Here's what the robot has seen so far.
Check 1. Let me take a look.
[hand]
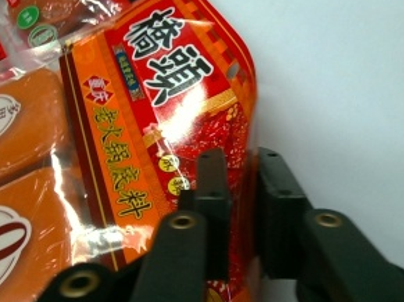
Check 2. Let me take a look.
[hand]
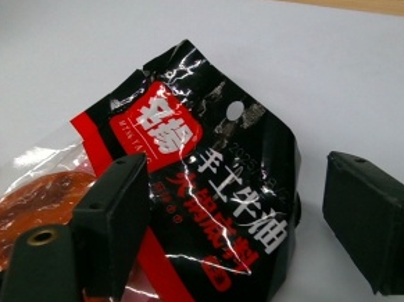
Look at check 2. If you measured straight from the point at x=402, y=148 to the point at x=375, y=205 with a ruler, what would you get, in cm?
~6.6 centimeters

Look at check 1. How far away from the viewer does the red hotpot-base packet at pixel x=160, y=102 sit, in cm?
~12.4 centimeters

